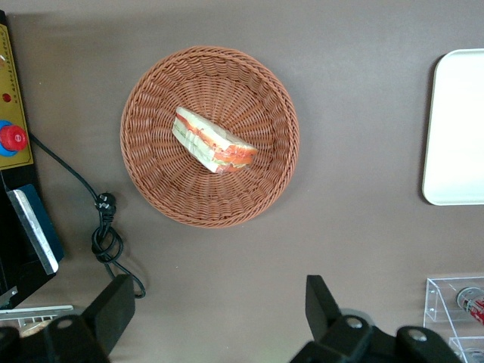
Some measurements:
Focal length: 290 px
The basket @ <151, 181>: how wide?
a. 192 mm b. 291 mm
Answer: b.
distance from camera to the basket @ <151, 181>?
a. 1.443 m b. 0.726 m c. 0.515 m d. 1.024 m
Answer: c.
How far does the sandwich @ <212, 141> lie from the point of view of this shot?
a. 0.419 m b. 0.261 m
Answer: a.
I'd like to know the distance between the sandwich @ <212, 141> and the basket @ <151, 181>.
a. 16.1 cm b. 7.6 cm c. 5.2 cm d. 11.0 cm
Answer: a.
